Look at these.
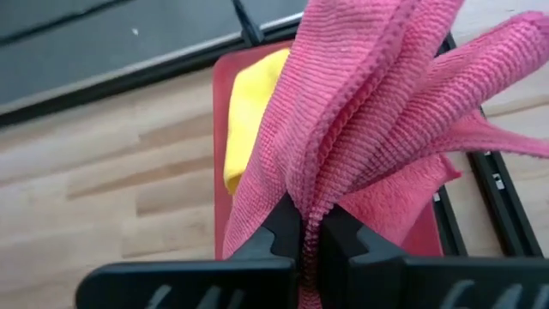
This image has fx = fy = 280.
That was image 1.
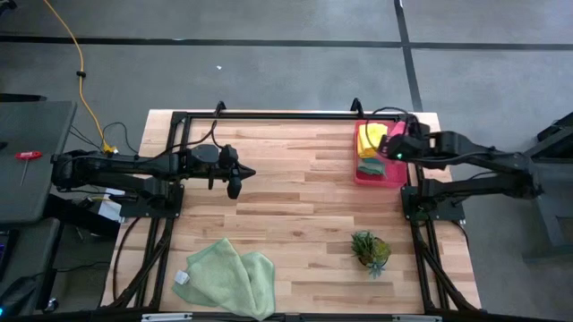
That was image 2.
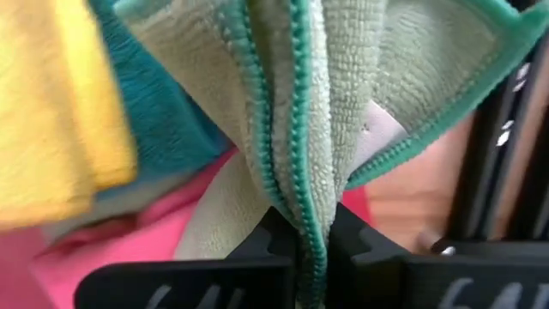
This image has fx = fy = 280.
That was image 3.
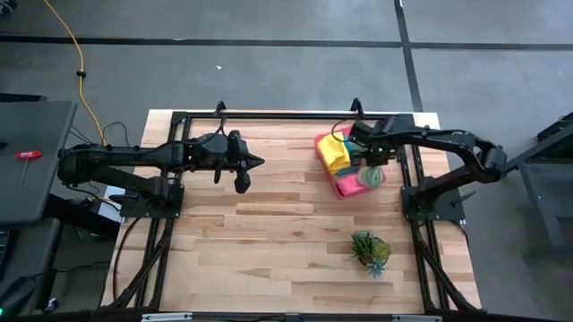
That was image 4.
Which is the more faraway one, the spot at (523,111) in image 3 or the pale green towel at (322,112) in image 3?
the spot at (523,111) in image 3

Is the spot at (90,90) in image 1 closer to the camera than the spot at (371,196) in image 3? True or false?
false

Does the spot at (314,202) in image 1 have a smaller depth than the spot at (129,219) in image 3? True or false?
true

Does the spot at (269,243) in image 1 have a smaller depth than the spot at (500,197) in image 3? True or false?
true

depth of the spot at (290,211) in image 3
8.1 cm

